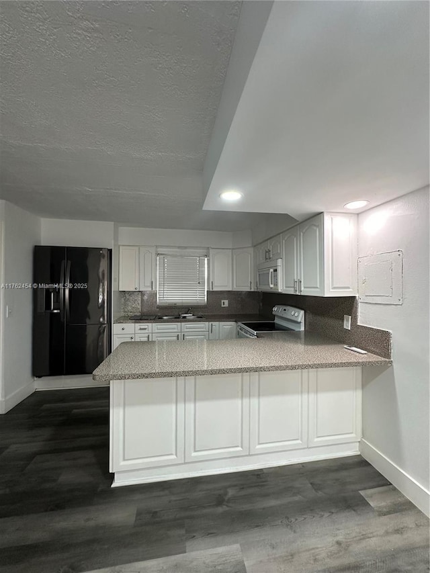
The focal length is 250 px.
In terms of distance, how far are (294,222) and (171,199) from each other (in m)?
1.33

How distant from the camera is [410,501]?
1.70m

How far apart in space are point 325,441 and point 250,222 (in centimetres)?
281

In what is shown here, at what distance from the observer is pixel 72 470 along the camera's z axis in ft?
6.44

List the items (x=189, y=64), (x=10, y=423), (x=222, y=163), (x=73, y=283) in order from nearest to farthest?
(x=189, y=64)
(x=222, y=163)
(x=10, y=423)
(x=73, y=283)

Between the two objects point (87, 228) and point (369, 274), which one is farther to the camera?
point (87, 228)

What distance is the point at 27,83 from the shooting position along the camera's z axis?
1115mm

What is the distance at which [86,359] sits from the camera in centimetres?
342

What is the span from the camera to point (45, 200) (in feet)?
9.00

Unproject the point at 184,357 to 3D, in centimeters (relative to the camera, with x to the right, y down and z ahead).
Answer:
(-23, 54, 190)

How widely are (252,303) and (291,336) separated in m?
2.00

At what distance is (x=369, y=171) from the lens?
55.9 inches

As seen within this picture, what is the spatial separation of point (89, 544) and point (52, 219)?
141 inches

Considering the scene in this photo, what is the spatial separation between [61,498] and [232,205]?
7.93 ft

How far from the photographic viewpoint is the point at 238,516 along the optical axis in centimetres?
157

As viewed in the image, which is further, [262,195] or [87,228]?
[87,228]

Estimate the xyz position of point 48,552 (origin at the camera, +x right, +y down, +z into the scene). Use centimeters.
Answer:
(-90, 144, 136)

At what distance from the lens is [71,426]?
2.60 m

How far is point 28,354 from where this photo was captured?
3324 millimetres

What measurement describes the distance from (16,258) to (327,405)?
369cm

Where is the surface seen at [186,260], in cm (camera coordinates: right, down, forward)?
(-50, -45, 445)

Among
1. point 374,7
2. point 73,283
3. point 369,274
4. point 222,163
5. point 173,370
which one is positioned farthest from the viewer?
point 73,283

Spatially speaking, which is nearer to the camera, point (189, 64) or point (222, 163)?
point (189, 64)
